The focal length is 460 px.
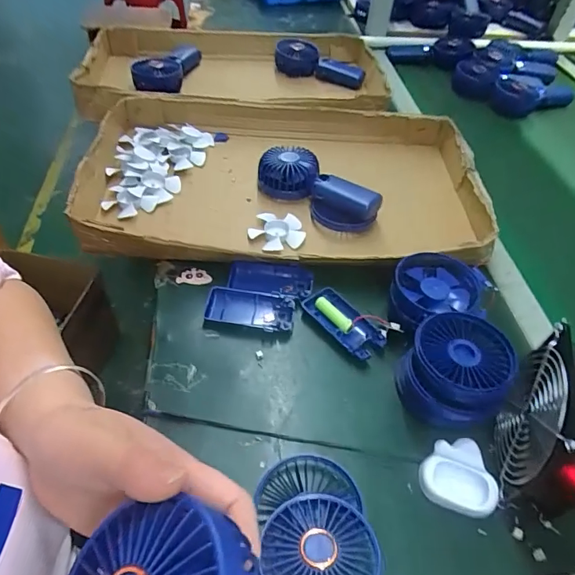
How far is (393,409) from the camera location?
0.43 m

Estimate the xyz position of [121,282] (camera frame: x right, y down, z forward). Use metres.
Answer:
(-0.511, -0.015, 1.399)

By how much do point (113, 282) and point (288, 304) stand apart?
1.05 m

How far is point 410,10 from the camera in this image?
1.00m

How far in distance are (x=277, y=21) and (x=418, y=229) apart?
28.82 inches

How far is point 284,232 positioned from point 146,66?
458mm

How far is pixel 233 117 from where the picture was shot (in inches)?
28.48

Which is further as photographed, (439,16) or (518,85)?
(439,16)

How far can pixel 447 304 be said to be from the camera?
0.48 meters

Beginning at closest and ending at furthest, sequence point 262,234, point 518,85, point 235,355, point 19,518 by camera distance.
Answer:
point 19,518
point 235,355
point 262,234
point 518,85

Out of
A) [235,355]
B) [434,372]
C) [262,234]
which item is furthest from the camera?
[262,234]

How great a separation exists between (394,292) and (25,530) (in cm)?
37.2

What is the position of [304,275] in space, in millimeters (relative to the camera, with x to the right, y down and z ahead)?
(19, -14, 528)

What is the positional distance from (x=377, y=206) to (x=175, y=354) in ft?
1.04

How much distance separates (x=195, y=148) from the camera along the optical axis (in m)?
0.67

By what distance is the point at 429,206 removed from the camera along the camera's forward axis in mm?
673

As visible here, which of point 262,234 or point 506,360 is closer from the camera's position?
point 506,360

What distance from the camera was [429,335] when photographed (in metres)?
0.42

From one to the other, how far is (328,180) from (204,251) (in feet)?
0.66

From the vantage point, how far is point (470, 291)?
481 millimetres

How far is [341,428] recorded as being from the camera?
41.9 cm

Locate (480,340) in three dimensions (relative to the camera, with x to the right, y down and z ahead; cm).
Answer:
(18.1, 5.0, 42.8)
